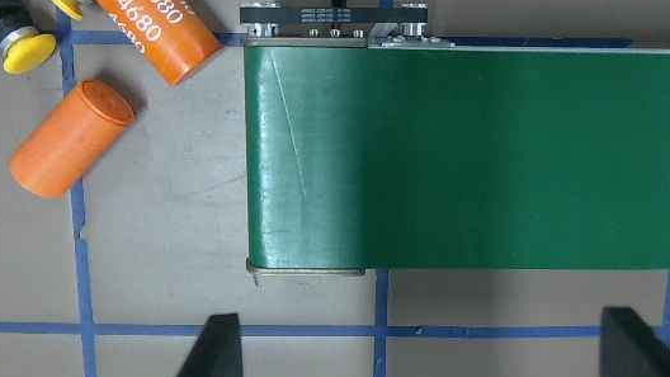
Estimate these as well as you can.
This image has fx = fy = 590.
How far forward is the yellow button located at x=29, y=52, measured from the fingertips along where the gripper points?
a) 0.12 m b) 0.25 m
b) 0.25 m
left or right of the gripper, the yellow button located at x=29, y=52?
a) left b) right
a) left
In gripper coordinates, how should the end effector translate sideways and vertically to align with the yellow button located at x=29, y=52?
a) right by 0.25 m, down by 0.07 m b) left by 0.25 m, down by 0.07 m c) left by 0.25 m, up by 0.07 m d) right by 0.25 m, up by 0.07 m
c) left by 0.25 m, up by 0.07 m
